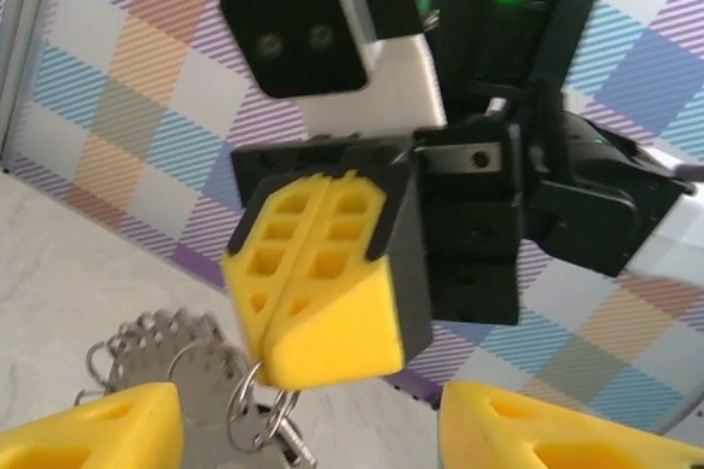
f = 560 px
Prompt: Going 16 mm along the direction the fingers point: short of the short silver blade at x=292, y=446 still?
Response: Yep.

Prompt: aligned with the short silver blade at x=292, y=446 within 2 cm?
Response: Nope.

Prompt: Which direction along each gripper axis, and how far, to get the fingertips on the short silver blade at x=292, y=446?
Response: Left: 4 mm, down: 50 mm and forward: 35 mm.

